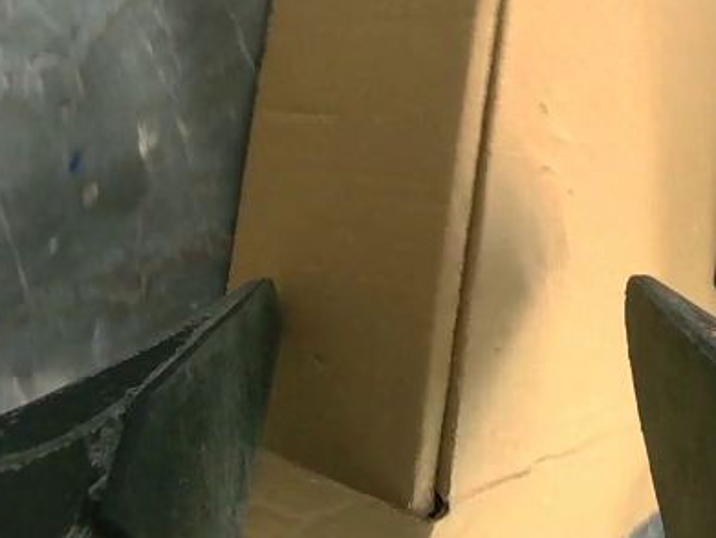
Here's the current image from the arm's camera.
- Going by depth from the camera, is the box @ (588, 129) the nearer one relative to point (350, 487)? Return a boolean.
= False
- For this image, determine the depth of point (509, 86). In cm, please. Leave out the unit.
= 13.1
- Is the distance from the camera to point (317, 343) smaller than the distance from the camera to point (618, 297)? Return a boolean.
= True
- Point (262, 136) nearer to the lens than point (654, 268)? Return a boolean.
= True
- Taking 10 cm as the threshold, is point (112, 224) beyond it from the camera? Return a boolean.
= True
- how far between the box @ (588, 129) and point (618, 297)
In cm, please. Leave out the unit.
= 5.3
- In three-dimensional space, how far apart are point (112, 224) and point (654, 268) in cm? Leave out the unit.
= 15.1
